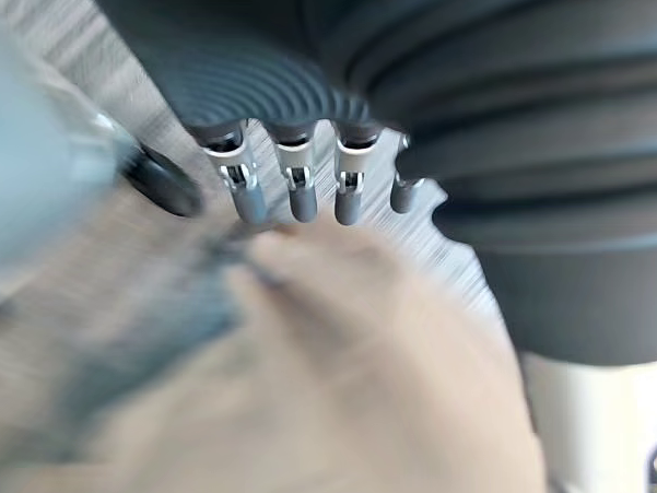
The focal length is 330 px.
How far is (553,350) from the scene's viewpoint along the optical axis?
2.83 inches

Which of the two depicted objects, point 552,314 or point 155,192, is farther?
point 155,192

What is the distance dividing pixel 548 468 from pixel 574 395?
31mm

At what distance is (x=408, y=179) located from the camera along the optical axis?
77mm

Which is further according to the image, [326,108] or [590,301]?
[326,108]

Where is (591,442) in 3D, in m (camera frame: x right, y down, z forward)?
(0.061, 0.046, 0.076)

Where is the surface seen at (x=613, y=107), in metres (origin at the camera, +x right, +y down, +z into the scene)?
(0.040, -0.020, 0.047)

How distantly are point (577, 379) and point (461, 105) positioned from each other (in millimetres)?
64

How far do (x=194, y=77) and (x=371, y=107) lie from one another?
0.043 m

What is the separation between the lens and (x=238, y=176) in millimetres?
144

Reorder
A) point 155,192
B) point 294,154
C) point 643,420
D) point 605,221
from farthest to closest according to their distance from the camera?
1. point 155,192
2. point 294,154
3. point 643,420
4. point 605,221

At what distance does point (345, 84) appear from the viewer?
0.222 feet

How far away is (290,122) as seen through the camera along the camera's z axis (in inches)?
3.62

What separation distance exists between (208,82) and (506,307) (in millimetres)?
88

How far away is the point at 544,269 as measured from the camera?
0.063m

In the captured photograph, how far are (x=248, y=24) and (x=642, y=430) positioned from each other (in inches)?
4.80

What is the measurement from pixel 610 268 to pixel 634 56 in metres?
0.033

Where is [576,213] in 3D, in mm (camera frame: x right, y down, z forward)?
(40, -5, 54)

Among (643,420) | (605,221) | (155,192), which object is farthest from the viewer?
(155,192)

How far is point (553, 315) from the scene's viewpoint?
6.7 centimetres

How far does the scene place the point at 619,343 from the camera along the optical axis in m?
0.063

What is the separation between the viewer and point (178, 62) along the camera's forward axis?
0.250 feet

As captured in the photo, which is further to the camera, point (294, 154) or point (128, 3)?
point (294, 154)
